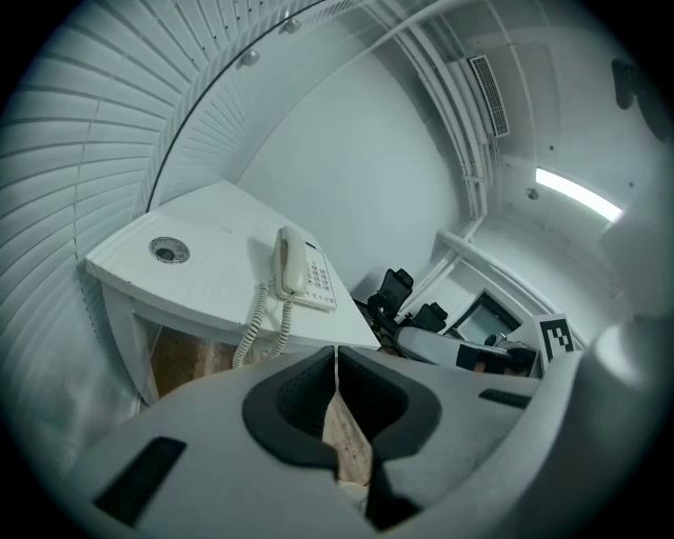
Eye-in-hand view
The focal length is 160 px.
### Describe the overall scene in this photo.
A fisheye view shows a pale room with a white table holding a corded telephone, next to window blinds on the left. Dark chairs and other furniture stand in the background, with pipes and a bright light overhead. Grey and black parts of the gripper fill the bottom of the view.

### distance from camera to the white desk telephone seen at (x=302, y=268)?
About 31.8 cm from the camera.

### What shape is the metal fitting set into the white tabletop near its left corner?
Round

